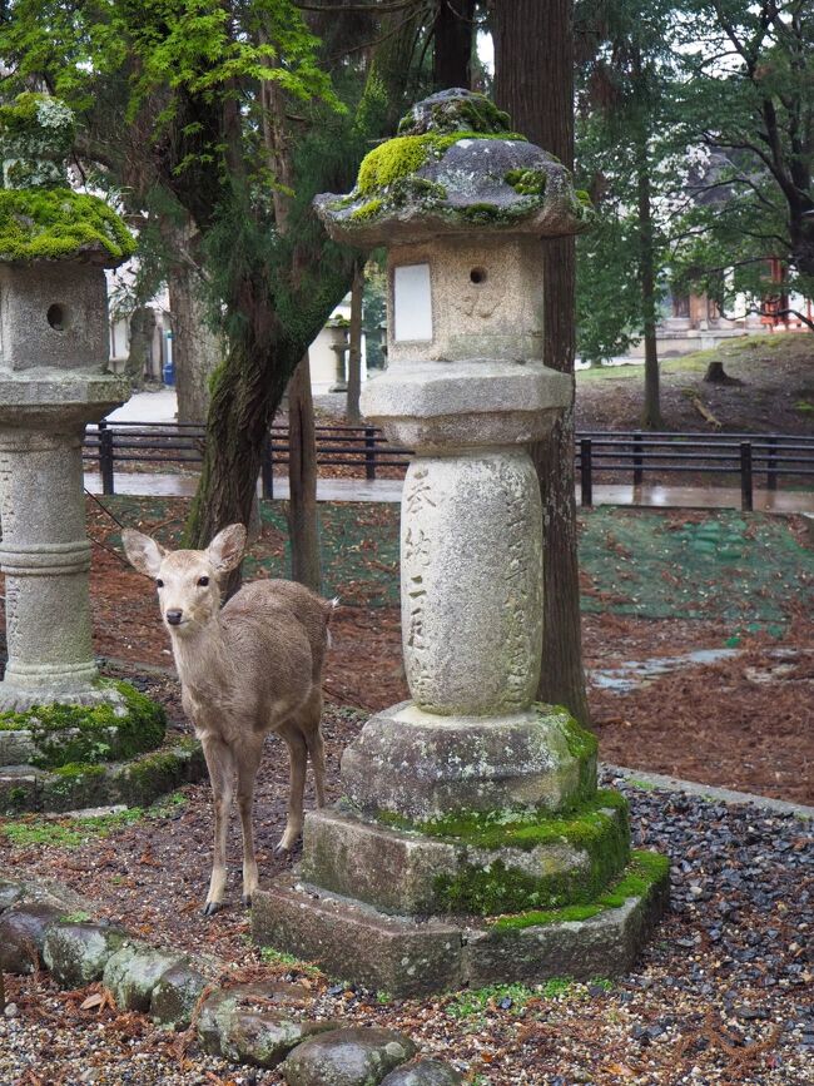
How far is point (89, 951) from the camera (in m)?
5.328
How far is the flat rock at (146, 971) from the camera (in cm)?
509.0
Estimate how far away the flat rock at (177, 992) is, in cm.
493.0
